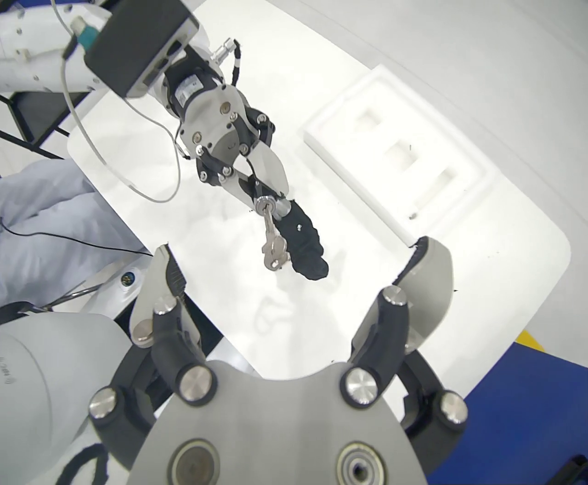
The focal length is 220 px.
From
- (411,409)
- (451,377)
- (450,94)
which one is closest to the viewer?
(411,409)

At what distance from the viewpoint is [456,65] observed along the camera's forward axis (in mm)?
1035

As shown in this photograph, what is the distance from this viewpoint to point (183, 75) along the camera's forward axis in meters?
0.210

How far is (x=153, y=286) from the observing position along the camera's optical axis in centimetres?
9.3

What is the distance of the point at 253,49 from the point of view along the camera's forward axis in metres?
0.478

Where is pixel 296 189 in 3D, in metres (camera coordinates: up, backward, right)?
(0.090, -0.439, 0.015)

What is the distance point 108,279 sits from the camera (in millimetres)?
694

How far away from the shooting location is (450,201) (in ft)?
1.247

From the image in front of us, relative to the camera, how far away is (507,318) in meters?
0.374

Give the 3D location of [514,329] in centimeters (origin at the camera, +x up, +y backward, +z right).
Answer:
(-17.8, -37.2, 42.4)

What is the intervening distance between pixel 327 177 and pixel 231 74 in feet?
1.044

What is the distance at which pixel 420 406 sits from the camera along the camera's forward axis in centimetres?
7.2

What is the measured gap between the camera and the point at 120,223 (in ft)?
1.951

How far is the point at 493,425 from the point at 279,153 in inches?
25.17

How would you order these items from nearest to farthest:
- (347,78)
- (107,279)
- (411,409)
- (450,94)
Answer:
(411,409), (347,78), (107,279), (450,94)

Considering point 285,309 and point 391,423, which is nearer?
point 391,423

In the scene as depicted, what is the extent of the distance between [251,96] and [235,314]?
457 millimetres

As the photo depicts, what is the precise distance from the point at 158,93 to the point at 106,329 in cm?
42.0

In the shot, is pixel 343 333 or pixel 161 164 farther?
pixel 161 164

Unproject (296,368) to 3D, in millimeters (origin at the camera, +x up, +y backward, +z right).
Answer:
(-246, -398, 16)

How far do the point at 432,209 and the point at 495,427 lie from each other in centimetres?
39.6

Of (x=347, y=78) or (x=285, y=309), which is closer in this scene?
(x=285, y=309)

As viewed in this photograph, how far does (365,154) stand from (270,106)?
0.229 m
